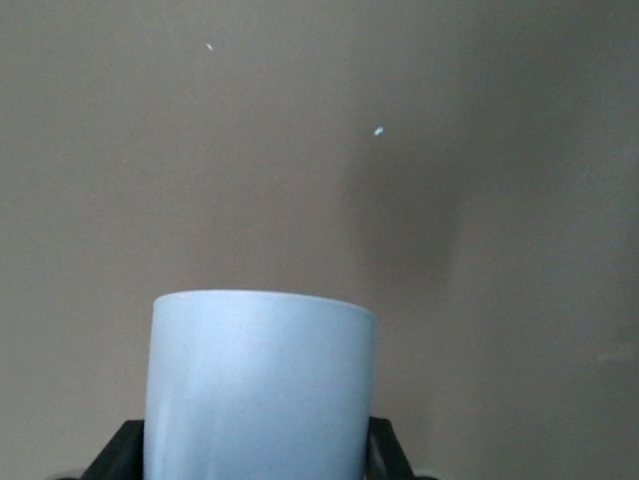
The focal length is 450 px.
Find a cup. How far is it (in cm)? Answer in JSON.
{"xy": [260, 375], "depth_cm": 11.7}
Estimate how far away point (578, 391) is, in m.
0.376
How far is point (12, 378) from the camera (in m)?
0.405
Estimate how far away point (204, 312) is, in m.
0.121
